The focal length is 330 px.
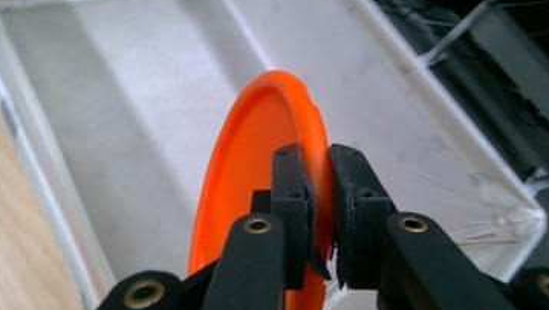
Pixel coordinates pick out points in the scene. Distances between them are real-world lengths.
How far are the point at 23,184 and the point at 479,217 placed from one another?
1.354 feet

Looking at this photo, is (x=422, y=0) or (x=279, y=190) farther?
(x=422, y=0)

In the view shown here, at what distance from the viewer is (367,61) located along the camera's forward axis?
32.1cm

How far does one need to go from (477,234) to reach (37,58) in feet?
1.554

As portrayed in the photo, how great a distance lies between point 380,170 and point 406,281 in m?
0.320

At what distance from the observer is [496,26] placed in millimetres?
1329

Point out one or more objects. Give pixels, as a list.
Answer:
- plate (246, 194)

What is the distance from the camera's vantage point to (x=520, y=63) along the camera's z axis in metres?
1.317

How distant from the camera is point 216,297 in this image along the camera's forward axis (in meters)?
0.054

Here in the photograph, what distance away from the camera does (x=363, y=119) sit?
0.358 m

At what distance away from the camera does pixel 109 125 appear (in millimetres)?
362

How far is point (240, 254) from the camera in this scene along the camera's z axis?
6.3cm

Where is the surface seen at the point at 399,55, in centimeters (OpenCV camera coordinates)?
(10.8, -8.6, 28.0)

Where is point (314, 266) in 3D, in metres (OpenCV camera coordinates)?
(0.011, 0.029, 0.088)

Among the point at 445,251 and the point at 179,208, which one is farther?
the point at 179,208

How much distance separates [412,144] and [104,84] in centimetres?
33.6

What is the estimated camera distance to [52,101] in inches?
13.97

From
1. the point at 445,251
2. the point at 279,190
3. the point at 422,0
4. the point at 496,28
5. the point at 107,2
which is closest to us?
the point at 445,251
